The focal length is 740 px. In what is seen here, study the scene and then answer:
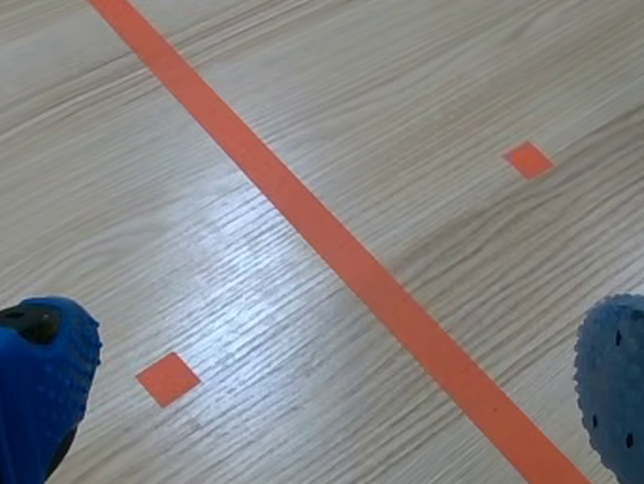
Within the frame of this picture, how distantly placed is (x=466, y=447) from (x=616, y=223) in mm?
147

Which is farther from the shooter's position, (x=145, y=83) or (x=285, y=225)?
(x=145, y=83)

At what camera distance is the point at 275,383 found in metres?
0.312

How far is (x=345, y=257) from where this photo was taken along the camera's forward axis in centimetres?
35.3

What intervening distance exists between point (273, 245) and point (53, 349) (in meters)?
0.255

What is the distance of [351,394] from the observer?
0.311 meters

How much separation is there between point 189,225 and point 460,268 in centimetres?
13.2

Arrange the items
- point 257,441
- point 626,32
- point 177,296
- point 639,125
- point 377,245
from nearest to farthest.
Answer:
1. point 257,441
2. point 177,296
3. point 377,245
4. point 639,125
5. point 626,32

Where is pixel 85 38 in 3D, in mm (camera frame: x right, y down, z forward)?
(-140, -120, 438)

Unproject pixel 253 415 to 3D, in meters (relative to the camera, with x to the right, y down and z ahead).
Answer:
(-0.029, 0.072, 0.303)

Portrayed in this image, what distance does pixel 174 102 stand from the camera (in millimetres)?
409

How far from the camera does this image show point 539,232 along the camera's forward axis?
36.9cm

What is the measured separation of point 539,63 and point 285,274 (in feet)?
0.683

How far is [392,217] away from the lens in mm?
369

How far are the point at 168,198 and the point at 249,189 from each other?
0.041m

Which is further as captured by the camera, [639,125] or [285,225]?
[639,125]

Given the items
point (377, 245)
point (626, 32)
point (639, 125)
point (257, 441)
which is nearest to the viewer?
point (257, 441)

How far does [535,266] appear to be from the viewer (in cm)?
35.6

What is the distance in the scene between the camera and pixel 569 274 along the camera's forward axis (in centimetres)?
35.5

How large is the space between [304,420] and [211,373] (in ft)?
0.147

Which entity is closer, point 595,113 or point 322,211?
point 322,211

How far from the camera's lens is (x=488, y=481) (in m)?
0.292

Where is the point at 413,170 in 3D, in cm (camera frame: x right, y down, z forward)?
(4.6, -3.6, 38.9)
